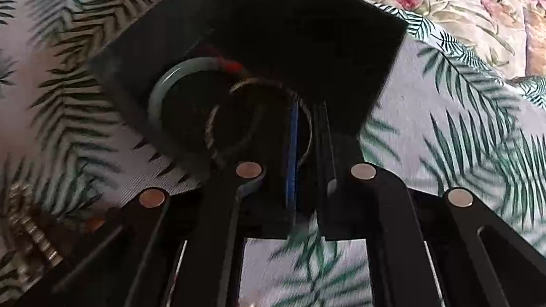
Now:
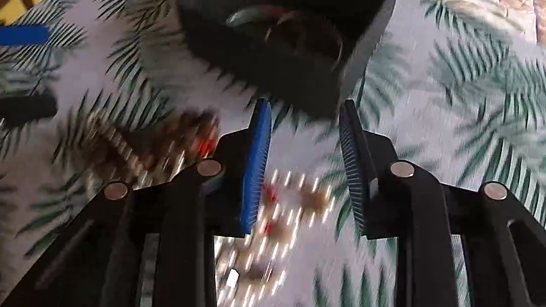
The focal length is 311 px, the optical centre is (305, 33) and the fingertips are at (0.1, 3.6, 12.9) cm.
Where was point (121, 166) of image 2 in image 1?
[47, 264]
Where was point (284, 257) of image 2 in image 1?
out of view
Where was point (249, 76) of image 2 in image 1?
[186, 170]
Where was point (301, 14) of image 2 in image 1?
[261, 79]
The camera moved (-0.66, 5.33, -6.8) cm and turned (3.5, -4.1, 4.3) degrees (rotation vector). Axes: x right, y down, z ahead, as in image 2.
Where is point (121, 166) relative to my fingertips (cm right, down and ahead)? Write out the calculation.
In image 1: (47, 264)
Lens distortion: too large to triangulate
Depth by eye ≈ 15.0 cm
Right of the camera ≈ -11.1 cm
Down from the camera ≈ 8.0 cm
From the fingertips = (right, down, depth) − fingertips = (-11.1, 8.0, 15.0) − (0.1, 3.6, 12.9) = (-11.2, 4.4, 2.1) cm
Would closing now pinch that exact spot? no
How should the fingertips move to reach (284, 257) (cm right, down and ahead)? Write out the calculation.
In image 1: out of view, so can't triangulate
Depth by eye ≈ 13.1 cm
Right of the camera ≈ -1.1 cm
Down from the camera ≈ 11.7 cm
From the fingertips = (right, down, depth) − fingertips = (-1.1, 11.7, 13.1) − (0.1, 3.6, 12.9) = (-1.2, 8.1, 0.2) cm
Would closing now pinch that exact spot? no
